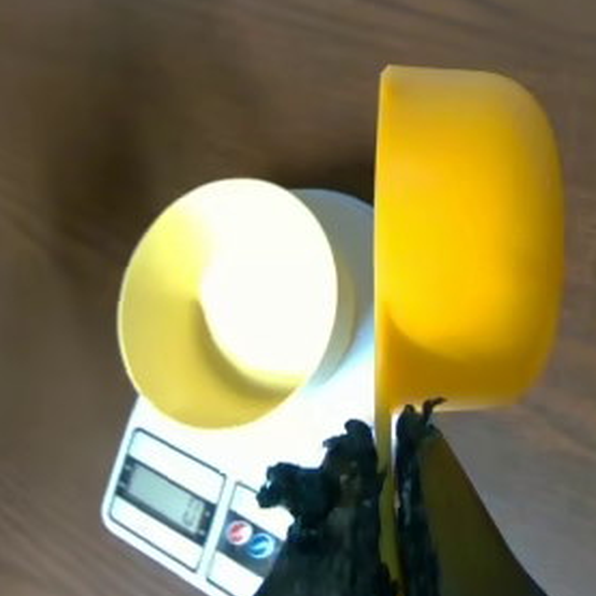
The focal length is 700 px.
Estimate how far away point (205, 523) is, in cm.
36.9
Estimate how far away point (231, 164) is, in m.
0.446
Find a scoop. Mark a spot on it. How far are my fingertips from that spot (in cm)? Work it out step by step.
Where the fingertips would meet: at (366, 493), depth ≈ 9.5 cm
Scoop: at (467, 166), depth ≈ 10.5 cm
Forward = object depth - fingertip depth = 10.5 - 9.5 = 1.0 cm
Right of the fingertips ≈ 1.5 cm
Down from the fingertips ≈ -4.5 cm
Straight-line distance = √(forward² + right² + down²) = √(1.0² + 1.5² + (-4.5)²) = 4.8 cm
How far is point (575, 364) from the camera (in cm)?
33.9
